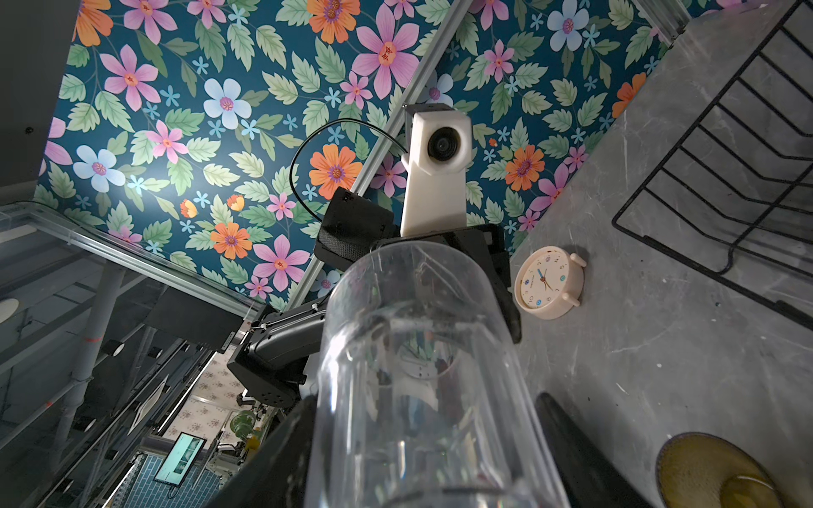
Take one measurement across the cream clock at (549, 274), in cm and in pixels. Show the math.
True span: about 12.8 cm
Opposite edges: (543, 319), (554, 246)
Apparent span = sqrt((554 - 543)^2 + (319 - 246)^2) = 74 px
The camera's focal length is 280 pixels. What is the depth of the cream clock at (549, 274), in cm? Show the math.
Distance = focal length * true span / apparent span = 280 * 12.8 / 74 = 48.4 cm
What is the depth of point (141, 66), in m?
0.55
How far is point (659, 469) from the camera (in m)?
0.24
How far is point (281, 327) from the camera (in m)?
0.38
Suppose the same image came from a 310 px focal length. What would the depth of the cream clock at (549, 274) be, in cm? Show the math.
Distance = focal length * true span / apparent span = 310 * 12.8 / 74 = 53.6 cm
